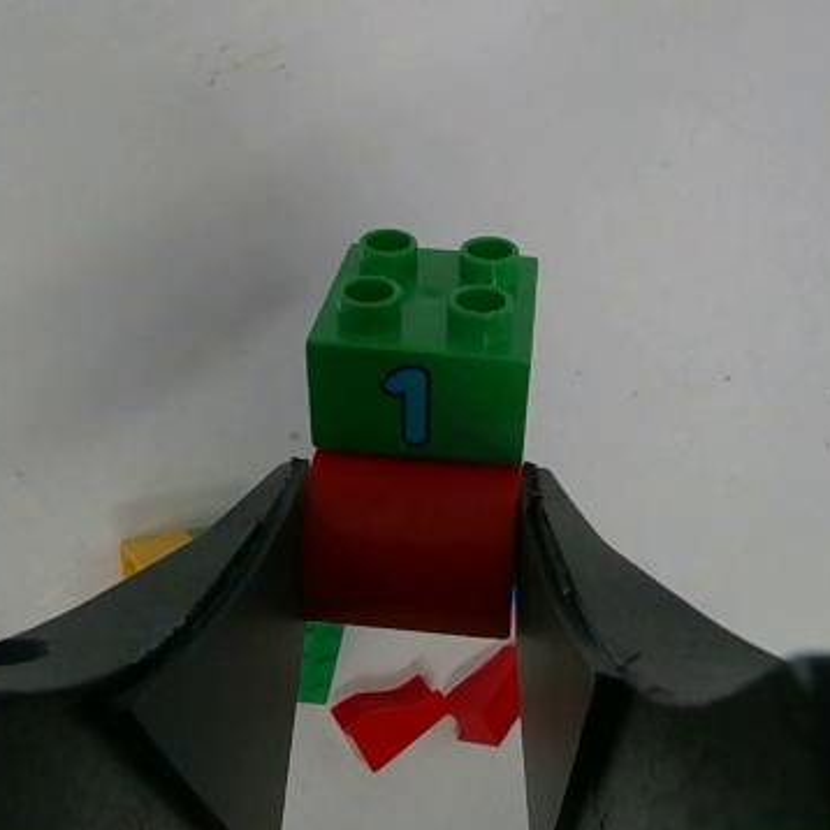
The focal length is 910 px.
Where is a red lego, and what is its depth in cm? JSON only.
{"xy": [409, 541], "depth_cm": 12.9}
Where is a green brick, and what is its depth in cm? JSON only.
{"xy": [423, 332], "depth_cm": 12.6}
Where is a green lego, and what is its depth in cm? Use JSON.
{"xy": [321, 664], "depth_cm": 28.0}
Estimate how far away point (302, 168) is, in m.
0.281
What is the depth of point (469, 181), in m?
0.310
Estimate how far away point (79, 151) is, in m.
0.251
